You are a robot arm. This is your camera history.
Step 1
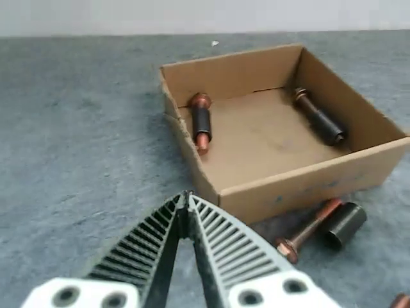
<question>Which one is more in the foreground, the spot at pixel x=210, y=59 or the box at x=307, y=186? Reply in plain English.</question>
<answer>Closer: the box at x=307, y=186</answer>
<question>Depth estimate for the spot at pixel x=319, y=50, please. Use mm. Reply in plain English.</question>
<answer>Somewhere near 385 millimetres.</answer>
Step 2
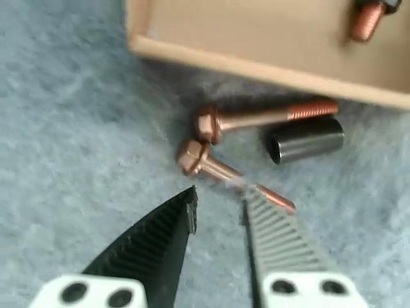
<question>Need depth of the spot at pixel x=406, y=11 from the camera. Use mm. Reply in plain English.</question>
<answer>Maybe 154 millimetres.</answer>
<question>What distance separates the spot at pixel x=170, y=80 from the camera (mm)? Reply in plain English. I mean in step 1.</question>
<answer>Depth: 274 millimetres.</answer>
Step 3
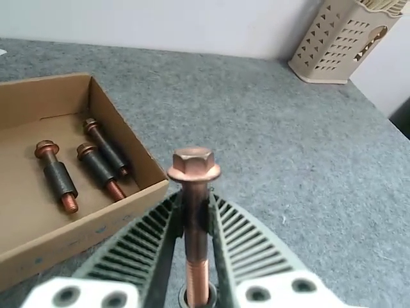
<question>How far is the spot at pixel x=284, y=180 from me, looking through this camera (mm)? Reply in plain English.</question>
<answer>It's 370 millimetres away.</answer>
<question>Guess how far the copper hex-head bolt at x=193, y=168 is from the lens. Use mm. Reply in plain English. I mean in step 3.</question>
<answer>About 108 millimetres.</answer>
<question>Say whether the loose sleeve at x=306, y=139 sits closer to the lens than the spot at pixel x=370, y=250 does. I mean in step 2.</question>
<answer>Yes.</answer>
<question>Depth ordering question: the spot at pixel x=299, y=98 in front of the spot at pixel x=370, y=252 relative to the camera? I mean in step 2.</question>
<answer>Yes.</answer>
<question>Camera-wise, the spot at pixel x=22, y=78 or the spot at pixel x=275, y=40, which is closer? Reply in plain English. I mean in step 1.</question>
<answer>Looks like the spot at pixel x=22, y=78.</answer>
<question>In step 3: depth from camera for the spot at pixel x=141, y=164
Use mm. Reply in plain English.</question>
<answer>Roughly 272 millimetres.</answer>
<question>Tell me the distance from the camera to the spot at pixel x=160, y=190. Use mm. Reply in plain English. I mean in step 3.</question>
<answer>That's 242 millimetres.</answer>
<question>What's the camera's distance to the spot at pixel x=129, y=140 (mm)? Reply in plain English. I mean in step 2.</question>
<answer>Somewhere near 148 millimetres.</answer>
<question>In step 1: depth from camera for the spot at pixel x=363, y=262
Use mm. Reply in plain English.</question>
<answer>197 millimetres.</answer>
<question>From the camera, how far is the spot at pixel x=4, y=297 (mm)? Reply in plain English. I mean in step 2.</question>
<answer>The camera is 157 millimetres from the spot at pixel x=4, y=297.</answer>
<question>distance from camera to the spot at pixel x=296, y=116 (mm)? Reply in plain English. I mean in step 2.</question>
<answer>Estimated at 152 millimetres.</answer>
